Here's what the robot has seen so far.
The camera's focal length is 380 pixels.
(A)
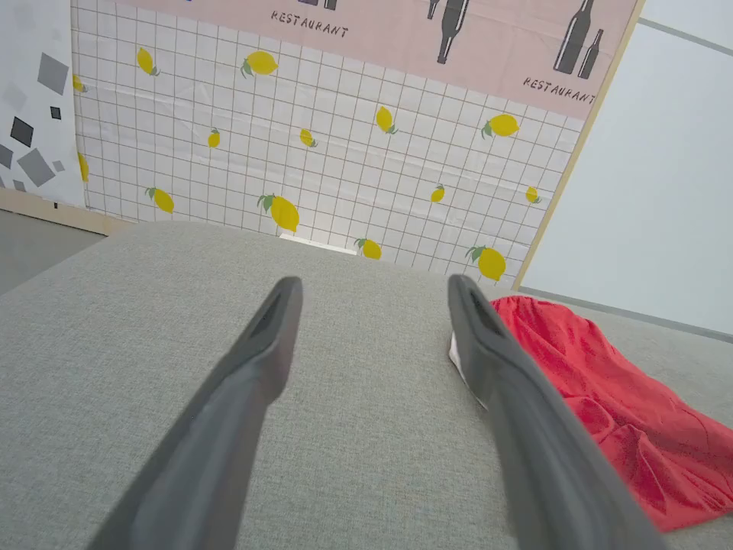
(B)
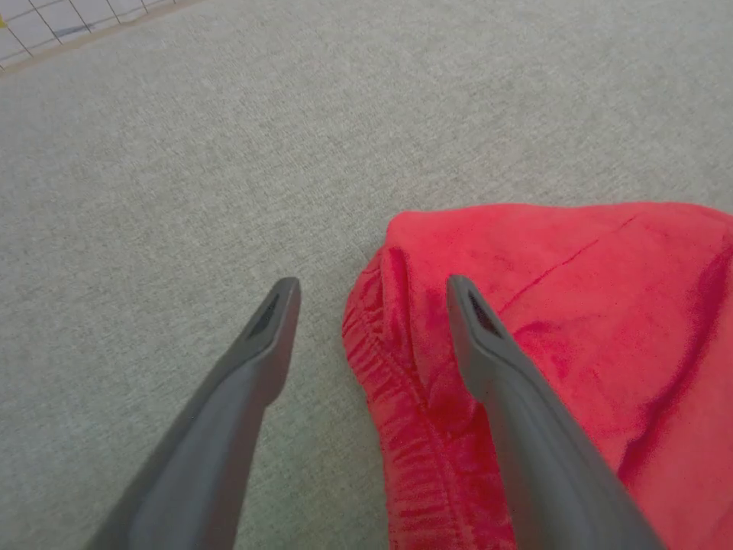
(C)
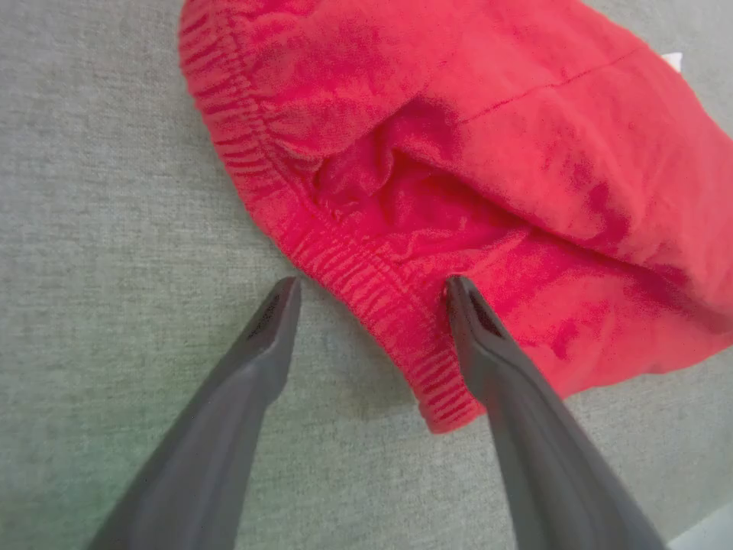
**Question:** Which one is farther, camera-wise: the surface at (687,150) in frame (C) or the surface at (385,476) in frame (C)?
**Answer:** surface at (687,150) in frame (C)

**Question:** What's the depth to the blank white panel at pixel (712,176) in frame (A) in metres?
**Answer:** 1.088

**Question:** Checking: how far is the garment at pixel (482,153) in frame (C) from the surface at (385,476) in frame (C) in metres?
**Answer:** 0.110

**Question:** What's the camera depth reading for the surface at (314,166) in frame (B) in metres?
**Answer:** 0.168

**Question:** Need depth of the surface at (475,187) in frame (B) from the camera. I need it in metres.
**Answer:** 0.173

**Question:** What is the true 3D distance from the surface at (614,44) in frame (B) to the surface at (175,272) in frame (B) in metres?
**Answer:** 0.274

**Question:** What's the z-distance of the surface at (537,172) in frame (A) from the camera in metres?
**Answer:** 0.951

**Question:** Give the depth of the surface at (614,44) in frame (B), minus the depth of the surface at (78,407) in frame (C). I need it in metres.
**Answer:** 0.130

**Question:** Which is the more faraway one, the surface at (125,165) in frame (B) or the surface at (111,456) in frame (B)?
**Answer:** surface at (125,165) in frame (B)

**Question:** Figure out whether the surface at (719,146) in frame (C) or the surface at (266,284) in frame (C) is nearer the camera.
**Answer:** surface at (266,284) in frame (C)

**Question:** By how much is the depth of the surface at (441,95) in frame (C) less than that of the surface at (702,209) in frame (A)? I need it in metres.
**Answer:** 1.028

